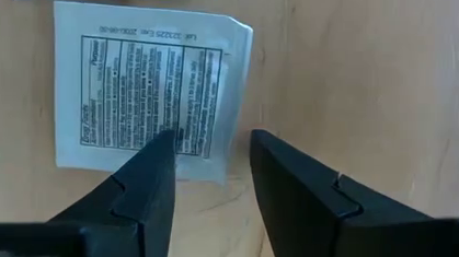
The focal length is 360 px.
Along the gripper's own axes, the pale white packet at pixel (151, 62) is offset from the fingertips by 0.8 inches to the left, 1.0 inches up and 0.2 inches forward.
